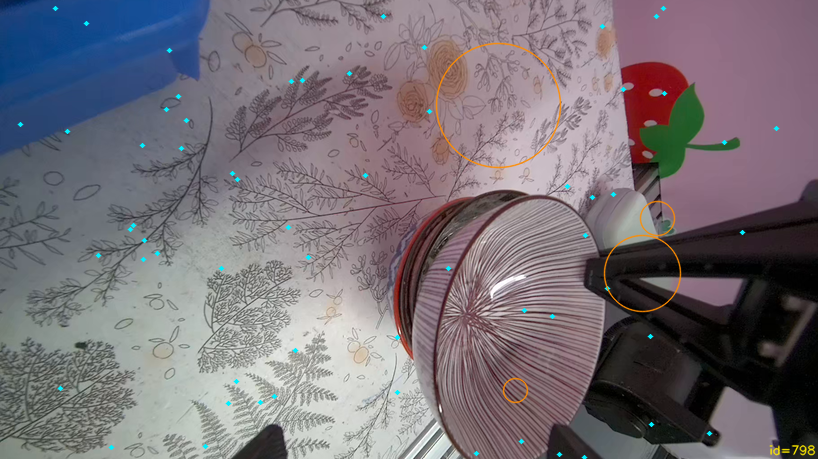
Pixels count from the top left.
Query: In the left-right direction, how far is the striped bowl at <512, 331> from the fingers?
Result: Right 5.9 centimetres
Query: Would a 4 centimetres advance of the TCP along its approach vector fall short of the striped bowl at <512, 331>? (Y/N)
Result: Y
